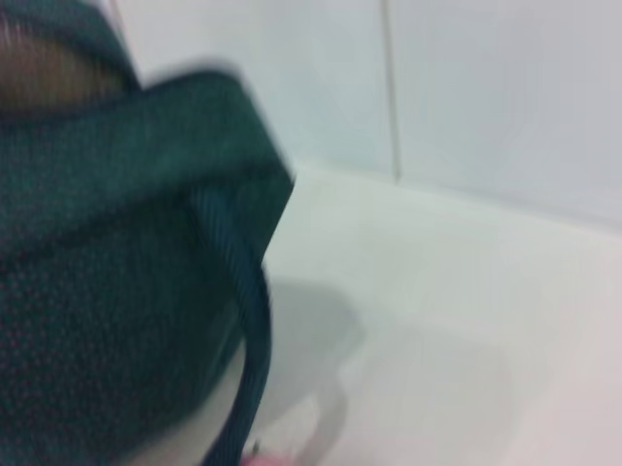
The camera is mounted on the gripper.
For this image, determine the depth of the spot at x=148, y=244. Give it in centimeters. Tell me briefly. From where the picture was taken, the spot at x=148, y=244 is about 21.6 cm away.
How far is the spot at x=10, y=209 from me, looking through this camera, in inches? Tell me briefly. From the lens, the spot at x=10, y=209 is about 7.5 in away.
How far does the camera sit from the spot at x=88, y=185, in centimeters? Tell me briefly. In this image, the depth of the spot at x=88, y=185 is roughly 20.3 cm.
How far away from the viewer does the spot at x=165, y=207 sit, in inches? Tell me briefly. From the viewpoint of this photo, the spot at x=165, y=207 is 8.6 in away.
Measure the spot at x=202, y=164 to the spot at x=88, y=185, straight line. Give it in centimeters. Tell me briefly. The distance of the spot at x=202, y=164 from the spot at x=88, y=185 is about 4.2 cm.
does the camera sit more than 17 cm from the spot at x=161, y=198 yep
